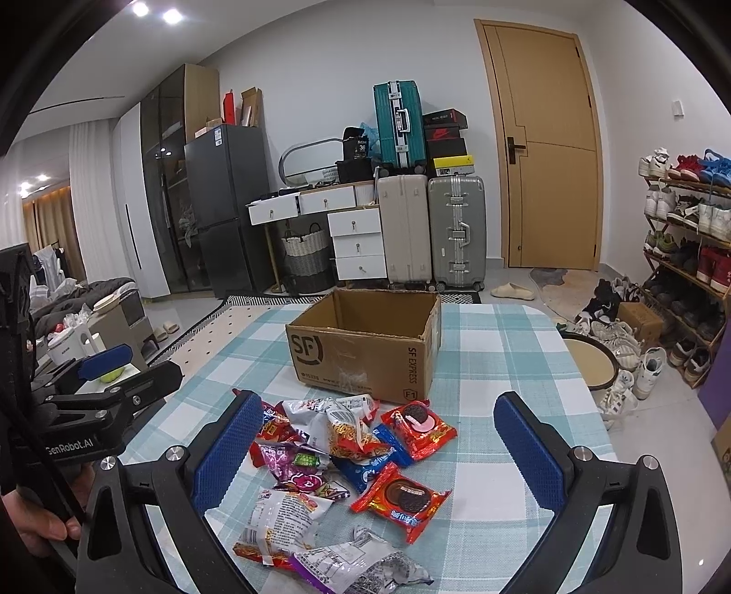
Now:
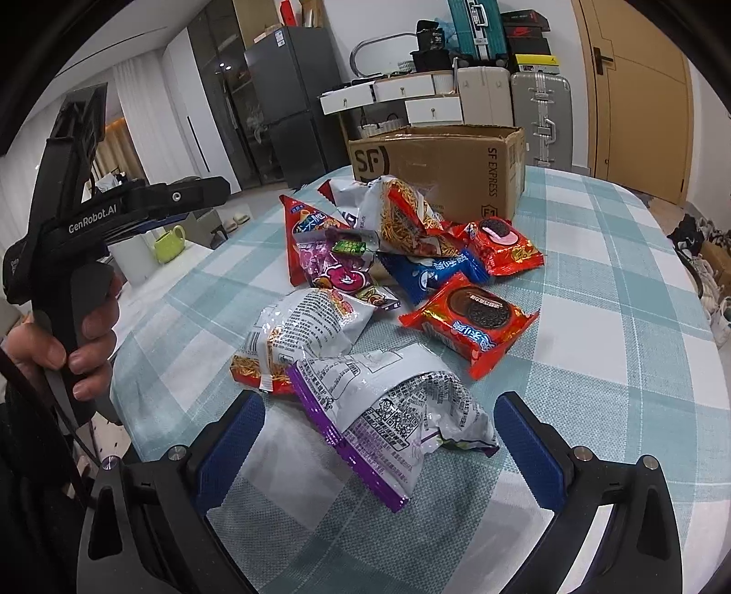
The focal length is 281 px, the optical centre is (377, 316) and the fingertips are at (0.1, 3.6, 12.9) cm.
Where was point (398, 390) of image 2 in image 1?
[367, 571]
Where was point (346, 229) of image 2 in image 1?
[302, 445]
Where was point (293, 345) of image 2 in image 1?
[286, 541]
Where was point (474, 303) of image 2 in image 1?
[404, 493]
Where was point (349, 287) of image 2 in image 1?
[310, 488]
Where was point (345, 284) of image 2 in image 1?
[307, 487]
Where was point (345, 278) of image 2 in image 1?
[307, 483]
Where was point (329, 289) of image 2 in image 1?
[297, 493]
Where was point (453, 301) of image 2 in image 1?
[389, 493]
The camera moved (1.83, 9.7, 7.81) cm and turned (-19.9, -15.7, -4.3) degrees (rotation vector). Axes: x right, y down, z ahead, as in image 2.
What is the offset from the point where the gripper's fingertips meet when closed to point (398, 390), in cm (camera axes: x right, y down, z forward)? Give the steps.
Match in image 1: (367, 571)
Lens distortion: too large to triangulate
Estimated depth: about 10.6 cm
Right of the camera = (x - centre x) * depth / focal length = (398 - 377) * 10.6 / 281 = 0.8 cm
Down from the camera = (y - centre y) * depth / focal length = (390 - 316) * 10.6 / 281 = 2.8 cm
Offset = (right, down, depth) - fingertips = (0.8, 2.8, 10.6) - (0.1, 3.6, 12.9) = (0.7, -0.8, -2.3) cm
Between the fingers? maybe
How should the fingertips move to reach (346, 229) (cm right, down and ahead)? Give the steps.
Match in image 1: (302, 445)
Lens distortion: too large to triangulate
Estimated depth: about 20.4 cm
Right of the camera: about -2.3 cm
Down from the camera: about -6.5 cm
Offset = (right, down, depth) - fingertips = (-2.3, -6.5, 20.4) - (0.1, 3.6, 12.9) = (-2.4, -10.1, 7.5) cm
Between the fingers? no
